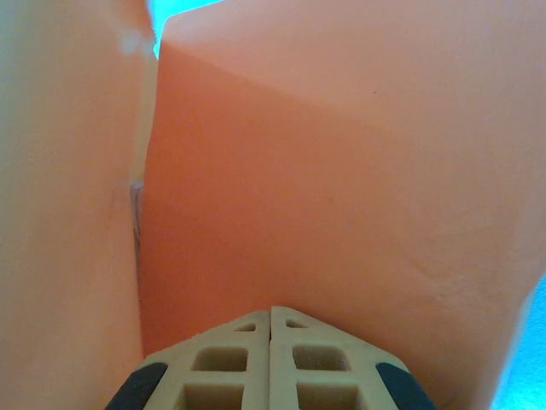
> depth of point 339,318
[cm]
8.8cm.
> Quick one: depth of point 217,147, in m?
0.106m.
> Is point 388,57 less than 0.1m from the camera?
Yep.
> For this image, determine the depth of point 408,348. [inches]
3.1in.
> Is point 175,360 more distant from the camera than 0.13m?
Nope.
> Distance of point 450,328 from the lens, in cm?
7.2cm.
